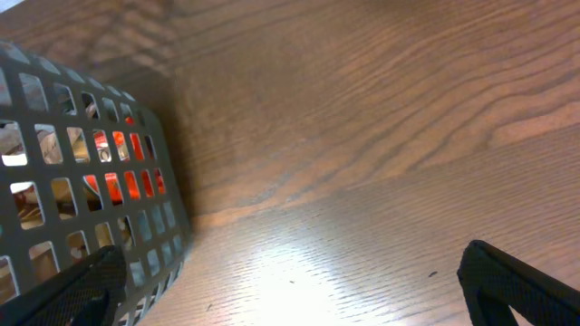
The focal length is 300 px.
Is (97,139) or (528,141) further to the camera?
(528,141)

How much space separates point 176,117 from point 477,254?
332 millimetres

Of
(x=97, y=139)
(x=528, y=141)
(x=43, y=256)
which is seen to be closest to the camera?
(x=43, y=256)

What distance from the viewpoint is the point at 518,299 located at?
2.79 inches

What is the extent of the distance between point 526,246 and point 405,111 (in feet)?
0.573

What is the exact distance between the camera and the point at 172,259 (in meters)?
0.282

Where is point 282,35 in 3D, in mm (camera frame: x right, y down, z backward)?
(-5, -136, -318)

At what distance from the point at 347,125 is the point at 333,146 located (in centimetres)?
2.6

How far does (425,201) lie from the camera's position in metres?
0.299

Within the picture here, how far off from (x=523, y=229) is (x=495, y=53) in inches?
6.77

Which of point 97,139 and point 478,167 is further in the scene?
point 478,167

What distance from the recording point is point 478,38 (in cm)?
28.1

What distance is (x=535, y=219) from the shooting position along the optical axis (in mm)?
280

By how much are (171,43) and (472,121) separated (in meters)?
0.338

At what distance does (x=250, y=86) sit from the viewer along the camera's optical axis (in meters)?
0.328

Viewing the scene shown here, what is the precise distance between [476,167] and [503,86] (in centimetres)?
8.2

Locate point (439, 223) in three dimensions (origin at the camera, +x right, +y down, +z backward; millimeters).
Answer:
(155, 63, -297)

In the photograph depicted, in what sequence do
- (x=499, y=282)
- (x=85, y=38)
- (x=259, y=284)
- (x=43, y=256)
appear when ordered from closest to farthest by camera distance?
(x=499, y=282) < (x=43, y=256) < (x=259, y=284) < (x=85, y=38)

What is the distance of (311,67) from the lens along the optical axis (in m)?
0.314

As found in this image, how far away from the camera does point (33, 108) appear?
18.2 centimetres

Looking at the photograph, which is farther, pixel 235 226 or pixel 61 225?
pixel 235 226

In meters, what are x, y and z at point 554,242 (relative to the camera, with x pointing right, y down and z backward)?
(0.254, 0.077, -0.278)

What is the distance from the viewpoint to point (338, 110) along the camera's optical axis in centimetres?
31.1
